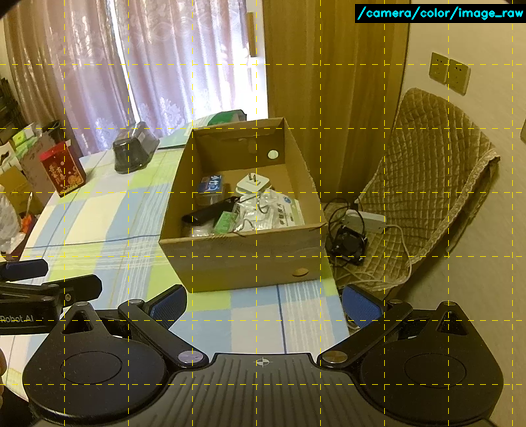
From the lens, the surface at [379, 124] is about 816 millimeters away.
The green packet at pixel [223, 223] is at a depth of 401 millimeters.
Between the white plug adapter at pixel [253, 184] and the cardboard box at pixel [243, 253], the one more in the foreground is the cardboard box.
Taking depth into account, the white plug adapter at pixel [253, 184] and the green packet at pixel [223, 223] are 143 millimeters apart.
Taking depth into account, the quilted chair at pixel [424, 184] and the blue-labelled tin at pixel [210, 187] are 596 millimeters apart.
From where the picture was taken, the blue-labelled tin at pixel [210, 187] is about 488 millimeters away.
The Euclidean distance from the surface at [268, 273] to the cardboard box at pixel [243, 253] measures 62 millimeters.
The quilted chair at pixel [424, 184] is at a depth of 605 millimeters.
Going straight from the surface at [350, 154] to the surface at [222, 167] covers 573 millimeters.
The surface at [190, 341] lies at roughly 325 millimeters from the camera.
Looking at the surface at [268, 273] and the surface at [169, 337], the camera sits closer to the surface at [169, 337].
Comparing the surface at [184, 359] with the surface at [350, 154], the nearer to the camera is the surface at [184, 359].
